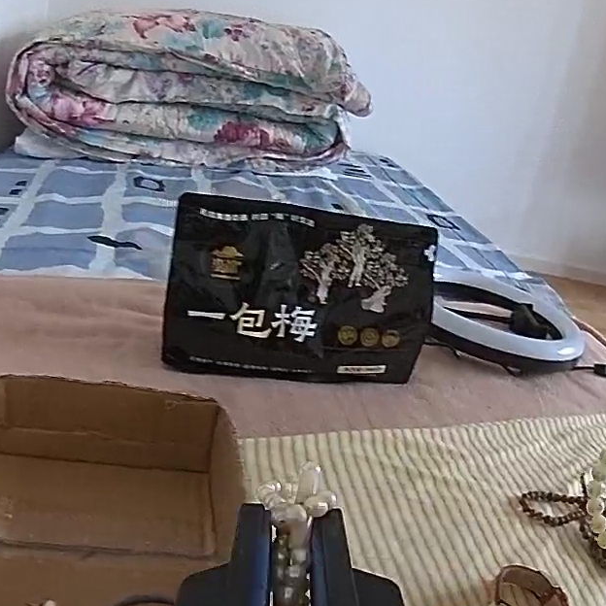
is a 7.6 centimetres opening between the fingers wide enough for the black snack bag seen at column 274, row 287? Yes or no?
No
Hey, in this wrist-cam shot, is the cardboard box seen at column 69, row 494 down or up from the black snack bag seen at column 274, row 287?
Down
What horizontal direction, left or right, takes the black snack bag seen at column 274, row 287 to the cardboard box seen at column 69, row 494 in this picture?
Left
